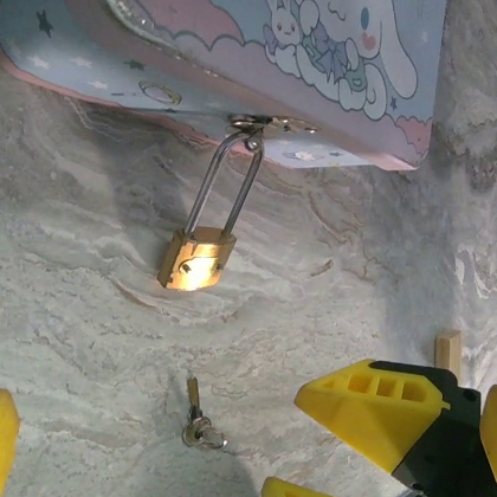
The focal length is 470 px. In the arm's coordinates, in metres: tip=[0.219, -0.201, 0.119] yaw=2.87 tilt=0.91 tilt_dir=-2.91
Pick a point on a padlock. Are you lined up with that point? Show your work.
Padlock: at (199, 252)
Spot straight below the gripper: (19, 320)
Gap right in the image: about 0.067 m
Gap up in the image: about 0.021 m
Image right, in the arm's axes = (cos(yaw), sin(yaw)) = (cos(2.87), sin(2.87)) = (-0.963, 0.268)
Image up, in the arm's axes = (-sin(yaw), cos(yaw)) = (-0.268, -0.963)
Move = gap right * image right + gap up * image up = 0.067 * (-0.963, 0.268) + 0.021 * (-0.268, -0.963) = (-0.070, -0.002) m
Target = tip + move = (0.219, -0.201) + (-0.070, -0.002) = (0.149, -0.203) m
Length of the move = sqrt((-0.070)^2 + (-0.002)^2) = 0.070 m
Lined up (within 0.02 m)? 0.070 >= 0.02, so no
